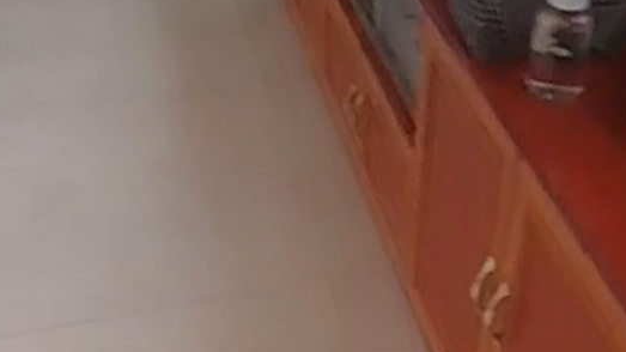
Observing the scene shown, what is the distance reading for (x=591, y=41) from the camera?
3.729 feet

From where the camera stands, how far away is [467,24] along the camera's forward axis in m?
1.174

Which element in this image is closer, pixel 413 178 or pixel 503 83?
pixel 503 83

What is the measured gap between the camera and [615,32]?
1162 millimetres

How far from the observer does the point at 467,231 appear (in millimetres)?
1526

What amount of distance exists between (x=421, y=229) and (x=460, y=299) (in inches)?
5.47

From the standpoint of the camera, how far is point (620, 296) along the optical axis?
1.034m

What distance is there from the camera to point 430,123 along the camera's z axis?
4.668ft

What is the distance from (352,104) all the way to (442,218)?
34.7 centimetres

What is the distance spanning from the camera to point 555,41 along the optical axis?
1.101 metres

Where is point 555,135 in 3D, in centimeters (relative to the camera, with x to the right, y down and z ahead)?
(30.0, -4.9, 110.7)

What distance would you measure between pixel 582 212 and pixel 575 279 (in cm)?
8.3

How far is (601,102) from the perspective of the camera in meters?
1.066

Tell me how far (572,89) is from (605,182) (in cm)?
11.9

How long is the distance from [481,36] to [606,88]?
0.202m

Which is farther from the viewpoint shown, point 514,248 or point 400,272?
point 400,272

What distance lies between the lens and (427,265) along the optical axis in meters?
1.615

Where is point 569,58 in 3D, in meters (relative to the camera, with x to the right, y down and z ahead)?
(0.312, -0.143, 1.085)

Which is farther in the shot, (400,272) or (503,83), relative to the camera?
(400,272)

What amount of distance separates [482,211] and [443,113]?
7.24 inches

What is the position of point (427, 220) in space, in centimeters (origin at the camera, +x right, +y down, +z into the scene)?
(20.0, 7.8, 157.5)
